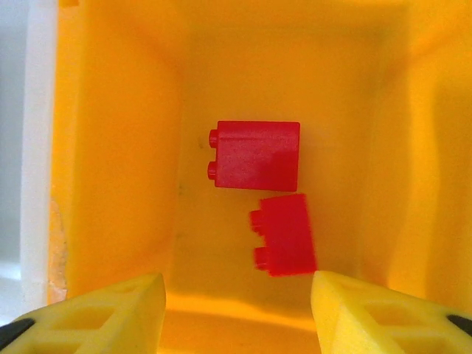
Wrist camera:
one word, left or right: which side of the red plastic studded brick at x=256, y=151 is the yellow-orange container at x=372, y=75 on in the picture?
right

Would the fingertips overshoot the level of the red plastic studded brick at x=256, y=151 were the gripper moved 100 mm forward along its axis? Reply YES or NO.
YES

If the gripper travels 58 mm the way it's pointing, do its fingertips stop short of the point level with the yellow-orange container at x=372, y=75? Reply YES or NO.
YES

what vertical direction in the picture gets the gripper away from the yellow-orange container at x=372, y=75, down or up?
down

